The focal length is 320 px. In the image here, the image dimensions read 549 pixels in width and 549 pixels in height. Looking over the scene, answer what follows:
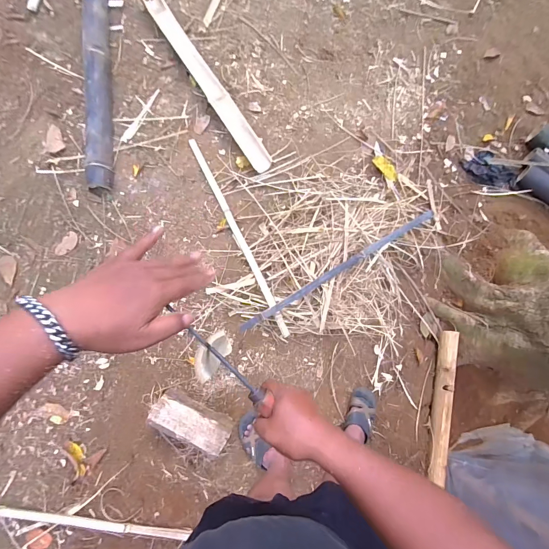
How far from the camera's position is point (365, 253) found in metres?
1.265

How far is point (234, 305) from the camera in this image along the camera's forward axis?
1260 mm

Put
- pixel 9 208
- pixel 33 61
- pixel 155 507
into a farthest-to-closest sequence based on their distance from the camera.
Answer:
pixel 33 61
pixel 9 208
pixel 155 507

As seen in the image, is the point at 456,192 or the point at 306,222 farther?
the point at 456,192

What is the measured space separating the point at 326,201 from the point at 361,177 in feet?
0.855

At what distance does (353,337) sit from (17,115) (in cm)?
160.0

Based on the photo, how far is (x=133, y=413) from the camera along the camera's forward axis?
1.168m

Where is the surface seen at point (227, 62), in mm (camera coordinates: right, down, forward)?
(-191, -886, 1531)

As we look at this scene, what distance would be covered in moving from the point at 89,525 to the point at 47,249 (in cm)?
101.6

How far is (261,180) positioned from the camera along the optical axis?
1393 mm

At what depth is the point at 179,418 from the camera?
41.39 inches

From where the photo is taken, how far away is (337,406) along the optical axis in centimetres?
117.8

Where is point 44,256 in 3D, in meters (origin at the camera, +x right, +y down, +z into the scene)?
(-0.876, -0.053, 1.330)

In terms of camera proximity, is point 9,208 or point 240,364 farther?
point 9,208

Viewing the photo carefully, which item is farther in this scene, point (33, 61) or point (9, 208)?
point (33, 61)

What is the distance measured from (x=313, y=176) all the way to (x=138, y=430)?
120.9cm

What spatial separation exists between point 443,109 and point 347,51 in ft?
1.690

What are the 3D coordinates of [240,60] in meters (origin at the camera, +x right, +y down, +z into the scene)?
(-0.136, -0.902, 1.540)

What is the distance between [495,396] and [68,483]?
1699mm

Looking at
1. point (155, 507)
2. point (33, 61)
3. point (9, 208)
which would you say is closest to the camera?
point (155, 507)

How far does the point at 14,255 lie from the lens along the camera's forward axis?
132.0 cm

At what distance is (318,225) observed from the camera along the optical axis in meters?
1.294

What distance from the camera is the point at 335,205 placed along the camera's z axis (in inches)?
51.10
